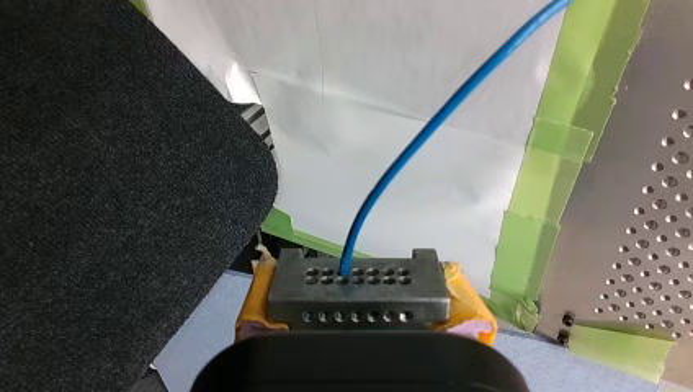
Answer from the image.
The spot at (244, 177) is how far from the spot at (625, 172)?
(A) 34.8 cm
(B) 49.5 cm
(A)

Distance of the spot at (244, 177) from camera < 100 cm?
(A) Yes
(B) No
(A)

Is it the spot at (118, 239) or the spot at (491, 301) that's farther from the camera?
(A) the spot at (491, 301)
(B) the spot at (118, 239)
(A)

